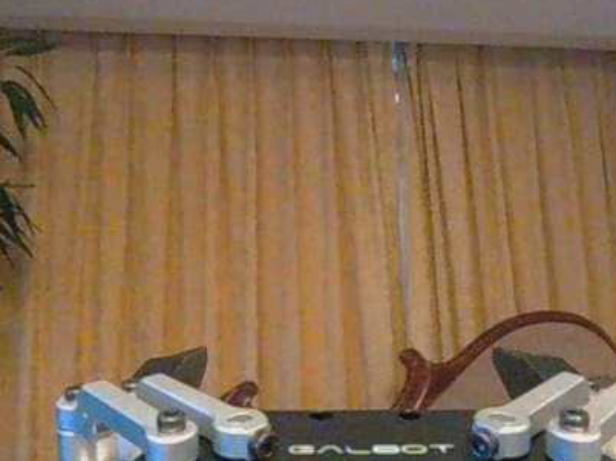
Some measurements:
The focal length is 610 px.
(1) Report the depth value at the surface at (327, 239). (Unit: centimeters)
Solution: It's about 259.9 centimeters away.
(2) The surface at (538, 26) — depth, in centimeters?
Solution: Approximately 255.4 centimeters.
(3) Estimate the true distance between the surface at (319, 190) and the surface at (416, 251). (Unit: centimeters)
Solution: Around 50.1 centimeters, point to point.
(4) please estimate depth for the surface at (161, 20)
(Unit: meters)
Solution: 2.423 meters from the camera.
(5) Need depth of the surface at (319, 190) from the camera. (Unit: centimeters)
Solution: Around 262.4 centimeters.
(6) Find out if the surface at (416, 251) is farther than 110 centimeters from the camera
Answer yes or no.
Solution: Yes
